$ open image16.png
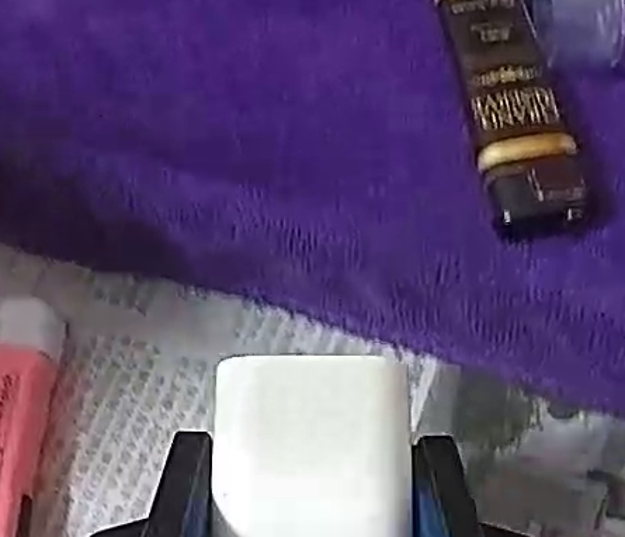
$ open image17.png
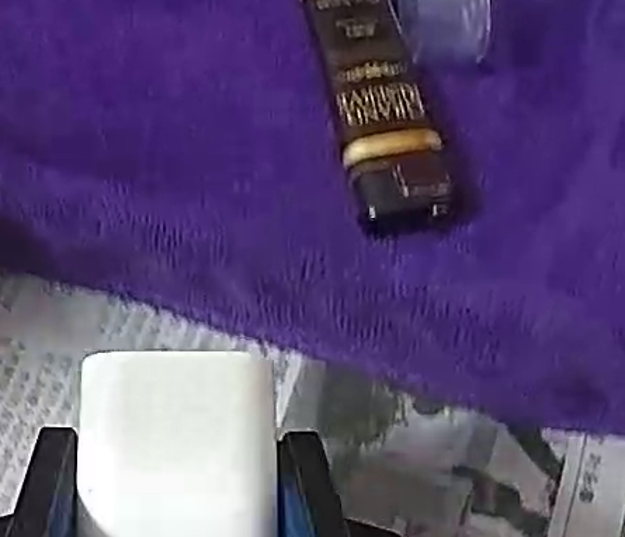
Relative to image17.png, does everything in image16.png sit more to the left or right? right
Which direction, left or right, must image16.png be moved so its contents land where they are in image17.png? left
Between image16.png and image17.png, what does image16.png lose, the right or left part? right
